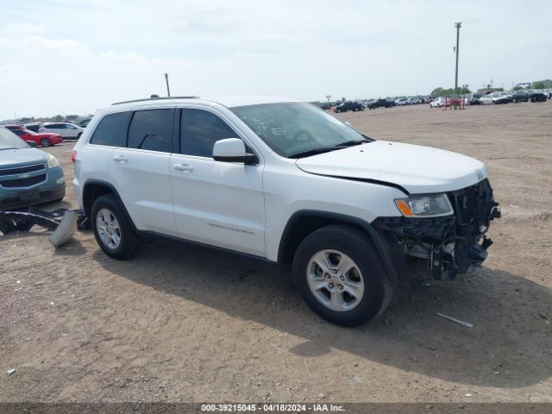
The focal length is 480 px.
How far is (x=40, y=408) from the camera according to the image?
3.16 m

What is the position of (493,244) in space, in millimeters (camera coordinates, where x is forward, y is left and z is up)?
(5609, -2568, -442)

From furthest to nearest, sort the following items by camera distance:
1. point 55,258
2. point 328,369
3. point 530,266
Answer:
point 55,258
point 530,266
point 328,369

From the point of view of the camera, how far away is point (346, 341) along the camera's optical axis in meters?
3.71

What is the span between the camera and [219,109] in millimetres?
4574

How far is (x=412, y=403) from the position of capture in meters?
2.98

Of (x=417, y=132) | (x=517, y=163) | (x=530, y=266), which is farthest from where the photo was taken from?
(x=417, y=132)

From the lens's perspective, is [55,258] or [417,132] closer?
[55,258]

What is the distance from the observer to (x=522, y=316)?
13.0 feet

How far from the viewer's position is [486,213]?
13.5ft

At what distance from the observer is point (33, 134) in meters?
28.9

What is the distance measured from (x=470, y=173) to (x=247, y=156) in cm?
183

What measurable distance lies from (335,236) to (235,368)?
123cm

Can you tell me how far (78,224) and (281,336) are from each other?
464 centimetres

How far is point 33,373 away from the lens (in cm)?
356

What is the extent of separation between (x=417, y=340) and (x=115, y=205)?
3.65m

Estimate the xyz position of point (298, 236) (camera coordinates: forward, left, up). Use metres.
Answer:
(4.14, -0.20, -0.26)

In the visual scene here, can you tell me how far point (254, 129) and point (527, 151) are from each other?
1096 centimetres

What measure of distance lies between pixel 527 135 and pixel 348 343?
16302 mm

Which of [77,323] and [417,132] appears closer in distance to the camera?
[77,323]

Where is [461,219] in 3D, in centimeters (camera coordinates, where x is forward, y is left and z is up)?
(369, -144, -10)

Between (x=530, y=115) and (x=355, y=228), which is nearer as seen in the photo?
(x=355, y=228)

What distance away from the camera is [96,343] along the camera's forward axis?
3908 mm
